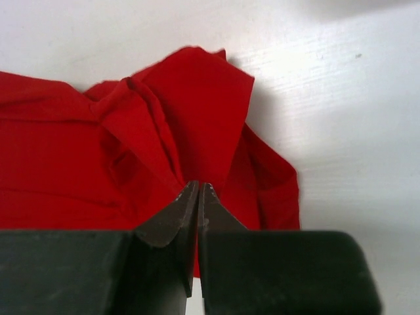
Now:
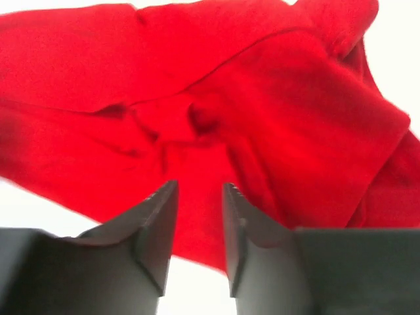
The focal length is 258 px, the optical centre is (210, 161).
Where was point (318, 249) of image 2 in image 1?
on the gripper
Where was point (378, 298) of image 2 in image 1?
on the gripper
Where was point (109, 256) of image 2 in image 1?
on the gripper
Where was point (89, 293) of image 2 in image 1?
on the gripper
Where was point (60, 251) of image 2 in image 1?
on the gripper
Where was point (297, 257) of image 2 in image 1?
on the gripper
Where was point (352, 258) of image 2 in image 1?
on the gripper
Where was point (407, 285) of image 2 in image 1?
on the gripper
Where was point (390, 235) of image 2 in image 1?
on the gripper
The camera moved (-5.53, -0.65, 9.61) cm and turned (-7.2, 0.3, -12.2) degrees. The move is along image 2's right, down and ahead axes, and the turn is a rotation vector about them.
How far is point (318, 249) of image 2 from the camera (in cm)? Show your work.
In image 1: it moves with the camera, so can't triangulate
Depth by eye: about 3.5 cm
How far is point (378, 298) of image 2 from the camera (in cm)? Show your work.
In image 1: it moves with the camera, so can't triangulate
Depth by eye: about 3.0 cm
